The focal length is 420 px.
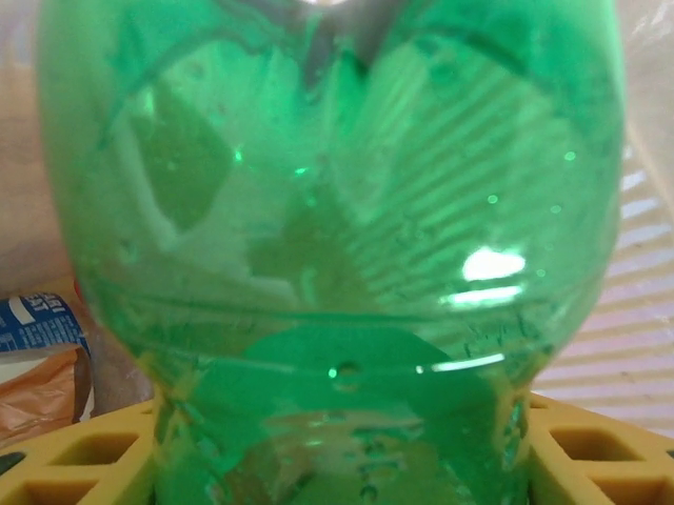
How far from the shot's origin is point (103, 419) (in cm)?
7.6

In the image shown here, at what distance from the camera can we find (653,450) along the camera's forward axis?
62mm

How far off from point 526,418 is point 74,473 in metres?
0.073

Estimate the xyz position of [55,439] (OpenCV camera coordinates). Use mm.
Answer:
(-47, 31, 69)

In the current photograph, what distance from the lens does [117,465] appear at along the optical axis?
6.1 cm

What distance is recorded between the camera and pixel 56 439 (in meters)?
0.069

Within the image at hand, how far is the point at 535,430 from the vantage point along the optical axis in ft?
0.227

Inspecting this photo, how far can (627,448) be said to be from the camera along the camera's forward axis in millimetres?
64

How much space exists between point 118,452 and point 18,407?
9.6 centimetres

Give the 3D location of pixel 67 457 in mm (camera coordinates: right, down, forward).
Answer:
(-43, 33, 67)

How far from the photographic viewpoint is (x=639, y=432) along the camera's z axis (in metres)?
0.068

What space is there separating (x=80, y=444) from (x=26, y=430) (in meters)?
0.095

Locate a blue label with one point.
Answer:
(37, 321)

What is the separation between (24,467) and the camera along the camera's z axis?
0.061 m
